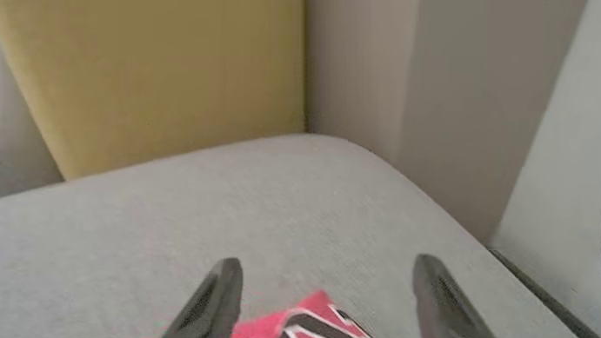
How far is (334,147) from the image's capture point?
17.23 inches

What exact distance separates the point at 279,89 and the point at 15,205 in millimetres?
295

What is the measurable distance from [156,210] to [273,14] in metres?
0.25

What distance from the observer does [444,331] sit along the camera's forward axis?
79 mm

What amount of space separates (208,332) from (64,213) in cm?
30.6

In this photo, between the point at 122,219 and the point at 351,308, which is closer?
the point at 351,308

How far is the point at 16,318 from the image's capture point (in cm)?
24.5

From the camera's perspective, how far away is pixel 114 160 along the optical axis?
19.13 inches

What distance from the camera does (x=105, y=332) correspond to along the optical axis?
0.24 m

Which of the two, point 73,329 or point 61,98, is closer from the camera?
point 73,329

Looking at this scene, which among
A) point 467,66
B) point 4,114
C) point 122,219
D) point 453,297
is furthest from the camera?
point 4,114

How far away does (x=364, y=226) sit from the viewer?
0.32m

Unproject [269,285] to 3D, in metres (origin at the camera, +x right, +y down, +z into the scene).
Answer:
(-0.020, 0.074, 0.267)

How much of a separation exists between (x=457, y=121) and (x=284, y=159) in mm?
193

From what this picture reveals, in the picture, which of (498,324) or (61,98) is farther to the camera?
(61,98)

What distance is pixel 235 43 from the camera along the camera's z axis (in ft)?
1.54

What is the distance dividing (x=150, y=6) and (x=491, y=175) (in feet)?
1.41

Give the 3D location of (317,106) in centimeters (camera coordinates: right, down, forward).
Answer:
(2.3, -8.2, 59.1)

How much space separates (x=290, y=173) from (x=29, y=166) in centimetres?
33.2

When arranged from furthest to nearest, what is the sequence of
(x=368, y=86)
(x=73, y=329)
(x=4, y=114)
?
(x=4, y=114), (x=368, y=86), (x=73, y=329)

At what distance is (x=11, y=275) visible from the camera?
0.907 feet

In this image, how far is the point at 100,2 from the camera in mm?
404

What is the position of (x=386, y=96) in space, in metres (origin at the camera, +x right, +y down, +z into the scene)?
(0.088, -0.072, 0.450)
